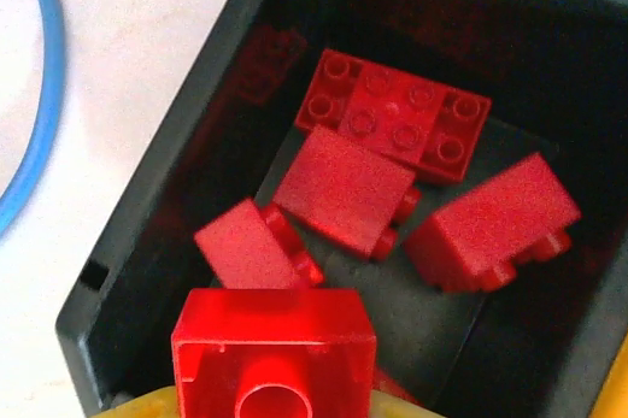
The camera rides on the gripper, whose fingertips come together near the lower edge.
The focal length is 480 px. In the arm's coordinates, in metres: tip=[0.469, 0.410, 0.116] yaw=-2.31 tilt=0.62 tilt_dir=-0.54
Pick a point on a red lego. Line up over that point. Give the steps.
Red lego: pixel (274, 365)
Spot straight below the gripper: (274, 413)
Error right in the picture ≈ 0.003 m
Error up in the picture ≈ 0.012 m
Picture right, in the arm's axes = (cos(yaw), sin(yaw)) = (cos(-2.31), sin(-2.31)) = (-0.674, -0.739)
Picture up, in the arm's axes = (-sin(yaw), cos(yaw)) = (0.739, -0.674)
Move = error right * picture right + error up * picture up = 0.003 * (-0.674, -0.739) + 0.012 * (0.739, -0.674) = (0.007, -0.010) m
Target = tip + move = (0.469, 0.410) + (0.007, -0.010) = (0.476, 0.400) m
Length of the move = sqrt(0.007^2 + (-0.010)^2) = 0.012 m
Lined up before the move (within 0.02 m)? 0.012 < 0.02, so yes
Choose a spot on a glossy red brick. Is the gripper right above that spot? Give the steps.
Glossy red brick: pixel (346, 190)
Spot straight below the gripper: (274, 413)
Error right in the picture ≈ 0.016 m
Error up in the picture ≈ 0.060 m
Picture right, in the arm's axes = (cos(yaw), sin(yaw)) = (cos(-2.31), sin(-2.31)) = (-0.674, -0.739)
Picture up, in the arm's axes = (-sin(yaw), cos(yaw)) = (0.739, -0.674)
Move = error right * picture right + error up * picture up = 0.016 * (-0.674, -0.739) + 0.060 * (0.739, -0.674) = (0.034, -0.052) m
Target = tip + move = (0.469, 0.410) + (0.034, -0.052) = (0.503, 0.358) m
Length of the move = sqrt(0.034^2 + (-0.052)^2) = 0.062 m
Lined up (within 0.02 m)? 0.062 >= 0.02, so no
